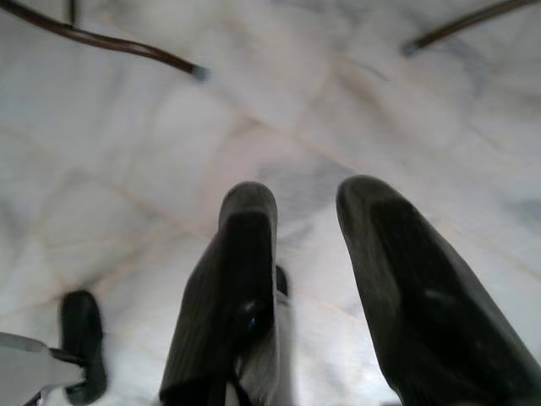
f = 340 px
Between the spot at 509,86 and the spot at 25,250, the one that lies farther from the camera is the spot at 509,86.
The spot at 530,58 appears at a camera distance of 29.9 inches.
The camera depth at the spot at 504,51 is 29.8 inches.
Looking through the camera, the spot at 146,207 is about 25.4 inches away.
The spot at 195,79 lies at roughly 27.3 inches from the camera.
Looking through the camera, the spot at 445,205 is about 25.0 inches away.
